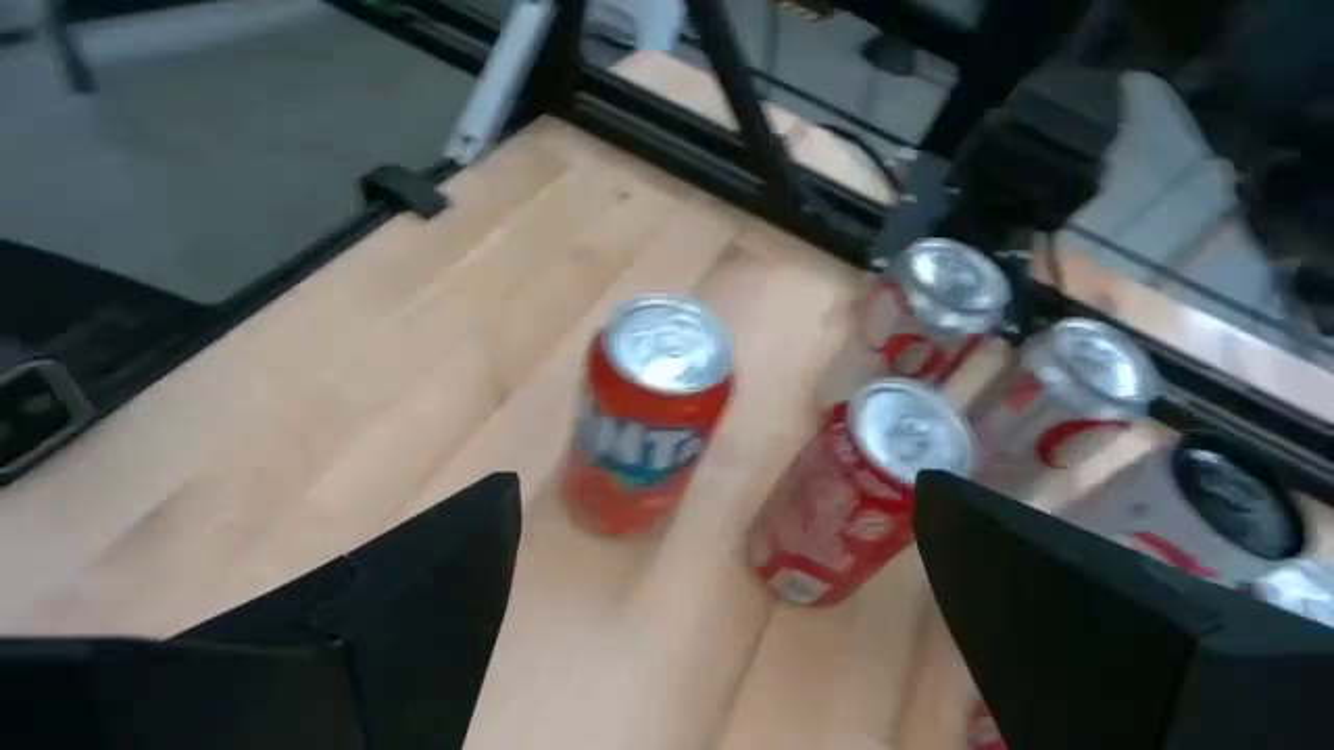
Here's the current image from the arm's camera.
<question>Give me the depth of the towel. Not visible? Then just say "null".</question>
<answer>null</answer>
<question>Where in the image do you see the red Fanta can, and how far from the camera (in centimeters)? Not visible? Then just say "null".</question>
<answer>(x=649, y=426), 27.1 cm</answer>
